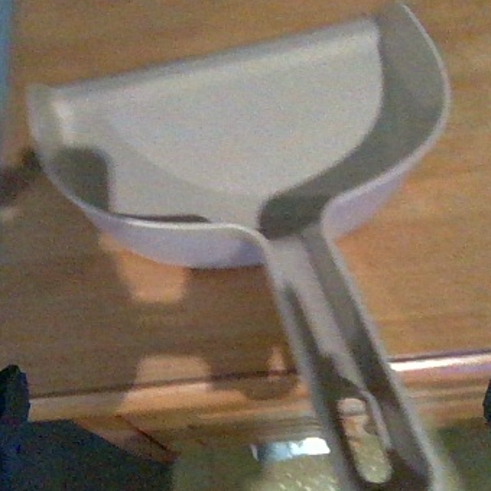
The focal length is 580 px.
Euclidean distance to the pale glossy handle from fingertips	154 mm
